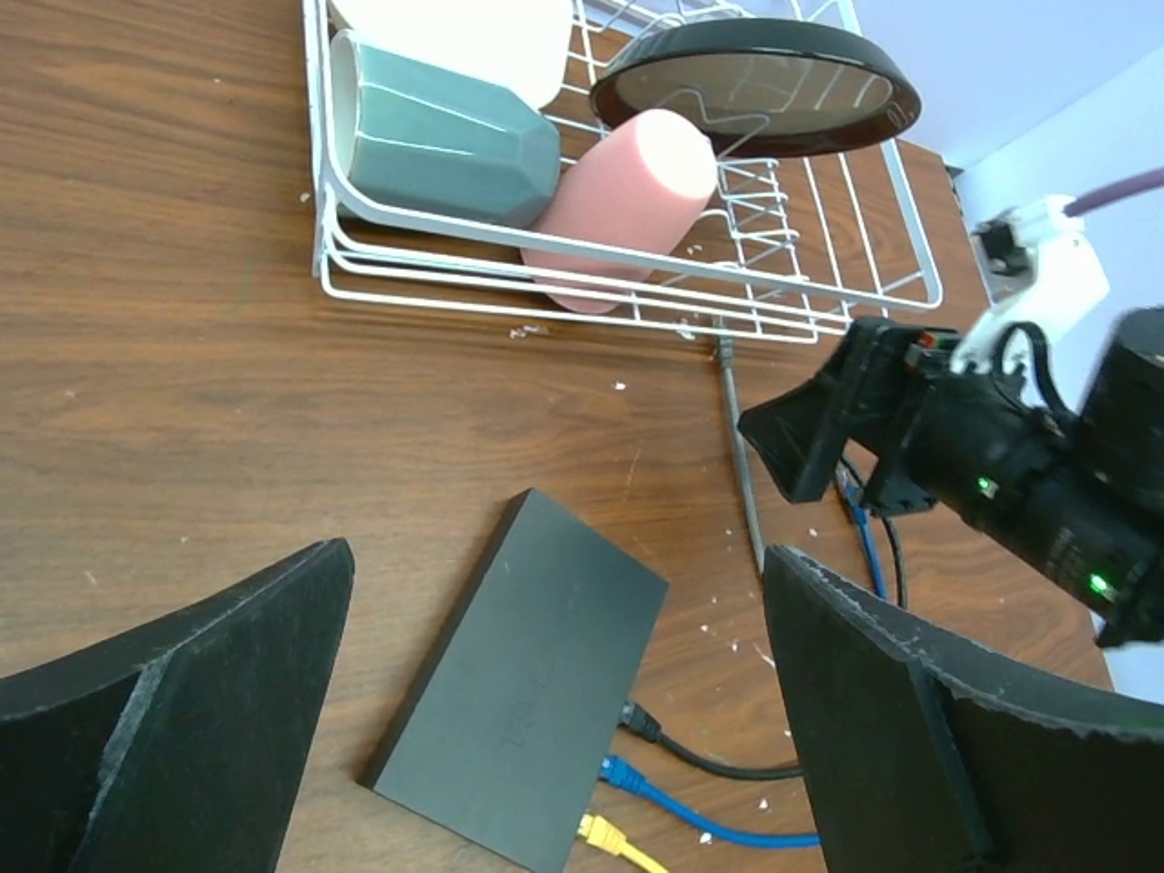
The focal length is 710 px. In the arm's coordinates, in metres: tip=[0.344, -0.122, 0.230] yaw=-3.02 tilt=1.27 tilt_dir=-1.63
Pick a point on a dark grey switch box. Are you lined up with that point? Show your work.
Dark grey switch box: at (495, 744)
Going straight down, the gripper lands at: (335, 649)
Gap right in the image ≈ 0.073 m
Gap up in the image ≈ -0.041 m
Image right, in the arm's axes = (cos(yaw), sin(yaw)) = (cos(-3.02), sin(-3.02)) = (-0.993, -0.121)
Image up, in the arm's axes = (-sin(yaw), cos(yaw)) = (0.121, -0.993)
Move = gap right × image right + gap up × image up = 0.073 × (-0.993, -0.121) + (-0.041) × (0.121, -0.993) = (-0.077, 0.032) m
New position = tip + move = (0.344, -0.122) + (-0.077, 0.032) = (0.267, -0.090) m
Length of the move = √((-0.077)² + 0.032²) = 0.083 m
Lined up (within 0.02 m)? 0.083 ≥ 0.02, so no
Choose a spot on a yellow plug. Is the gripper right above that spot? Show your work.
Yellow plug: at (595, 828)
Going straight down, the gripper lands at: (335, 649)
Gap right in the image ≈ 0.132 m
Gap up in the image ≈ -0.081 m
Image right, in the arm's axes = (cos(yaw), sin(yaw)) = (cos(-3.02), sin(-3.02)) = (-0.993, -0.121)
Image up, in the arm's axes = (-sin(yaw), cos(yaw)) = (0.121, -0.993)
Move = gap right × image right + gap up × image up = 0.132 × (-0.993, -0.121) + (-0.081) × (0.121, -0.993) = (-0.141, 0.064) m
New position = tip + move = (0.344, -0.122) + (-0.141, 0.064) = (0.203, -0.058) m
Length of the move = √((-0.141)² + 0.064²) = 0.155 m
Lined up (within 0.02 m)? 0.155 ≥ 0.02, so no
